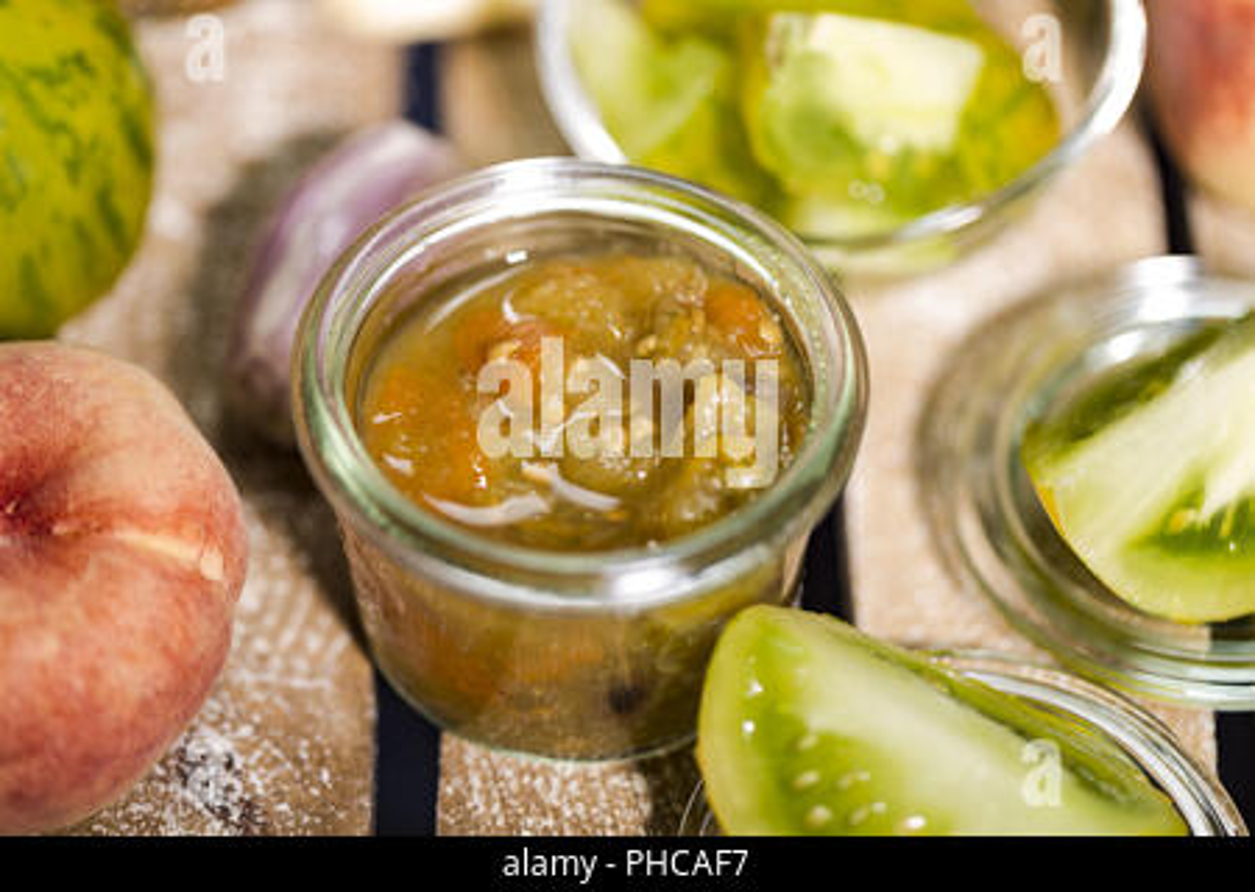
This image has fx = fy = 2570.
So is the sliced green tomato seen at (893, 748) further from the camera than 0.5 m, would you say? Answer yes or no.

no

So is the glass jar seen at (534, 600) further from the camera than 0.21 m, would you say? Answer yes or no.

yes

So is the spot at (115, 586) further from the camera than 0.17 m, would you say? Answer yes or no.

yes

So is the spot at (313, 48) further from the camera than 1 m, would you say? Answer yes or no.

no

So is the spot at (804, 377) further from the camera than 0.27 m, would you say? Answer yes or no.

yes

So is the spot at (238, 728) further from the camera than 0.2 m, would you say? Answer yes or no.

yes

